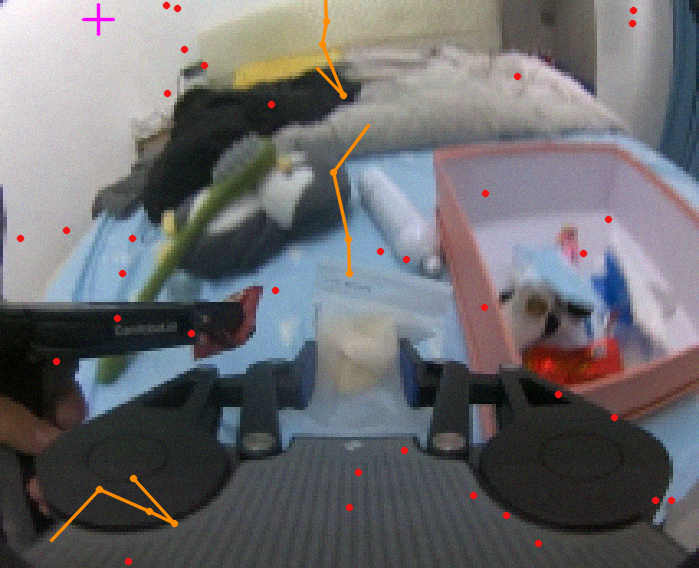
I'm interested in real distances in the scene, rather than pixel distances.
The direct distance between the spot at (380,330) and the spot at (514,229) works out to 36.9 cm.
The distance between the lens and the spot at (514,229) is 42.7 cm.
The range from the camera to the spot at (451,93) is 63.7 cm.
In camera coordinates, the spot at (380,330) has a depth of 14.3 cm.
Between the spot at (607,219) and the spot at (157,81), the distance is 246.8 cm.
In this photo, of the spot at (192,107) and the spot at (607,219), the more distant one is the spot at (192,107).
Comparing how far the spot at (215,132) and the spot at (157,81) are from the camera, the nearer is the spot at (215,132).
